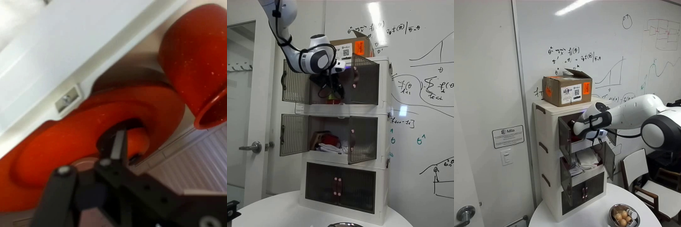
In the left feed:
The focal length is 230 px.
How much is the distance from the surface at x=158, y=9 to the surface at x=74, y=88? About 0.067 m.
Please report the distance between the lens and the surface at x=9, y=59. About 0.172 m.
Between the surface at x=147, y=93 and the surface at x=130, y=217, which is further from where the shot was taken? The surface at x=147, y=93.
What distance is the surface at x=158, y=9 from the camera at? About 0.124 m.
